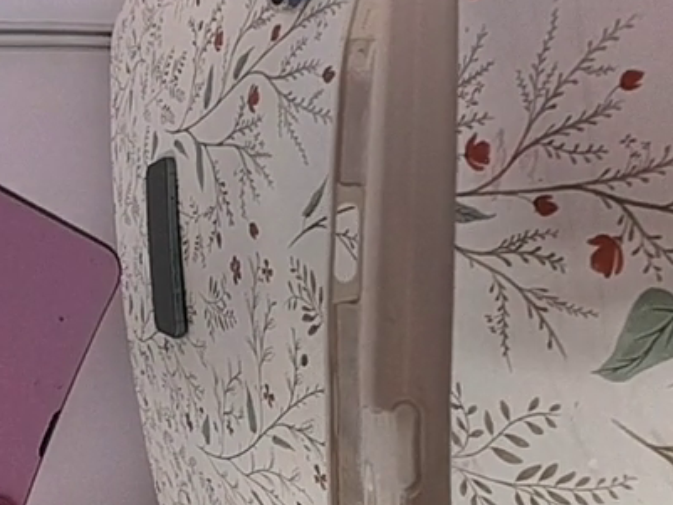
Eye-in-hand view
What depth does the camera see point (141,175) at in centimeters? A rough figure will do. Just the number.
55
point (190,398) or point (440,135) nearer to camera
point (440,135)
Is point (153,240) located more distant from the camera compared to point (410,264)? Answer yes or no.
yes
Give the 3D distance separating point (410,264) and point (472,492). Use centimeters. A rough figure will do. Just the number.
15
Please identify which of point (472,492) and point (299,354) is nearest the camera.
point (472,492)
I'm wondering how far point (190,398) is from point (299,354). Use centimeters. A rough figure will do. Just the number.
22
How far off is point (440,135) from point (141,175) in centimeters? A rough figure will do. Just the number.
52
